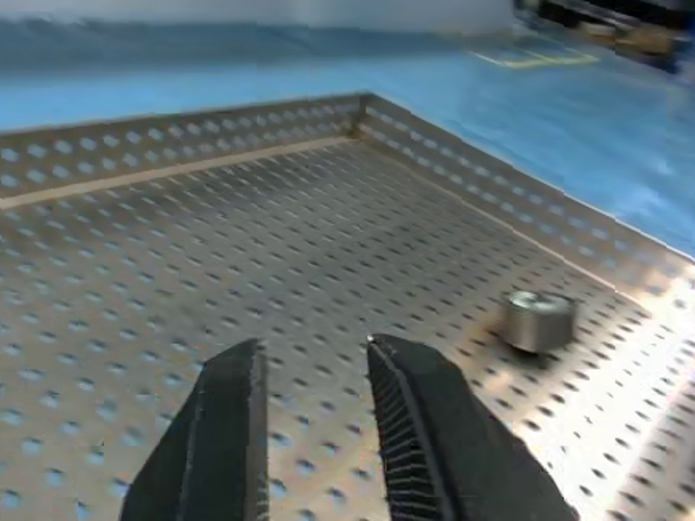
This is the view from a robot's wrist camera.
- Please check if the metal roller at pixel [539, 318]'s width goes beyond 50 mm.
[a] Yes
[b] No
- b
